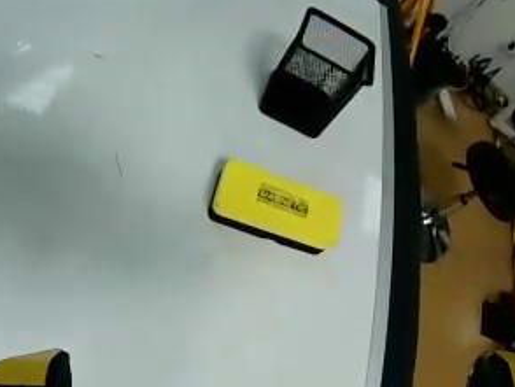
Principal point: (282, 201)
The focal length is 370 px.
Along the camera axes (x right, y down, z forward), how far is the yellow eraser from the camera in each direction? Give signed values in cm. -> (-0.5, 0.7, 29.9)
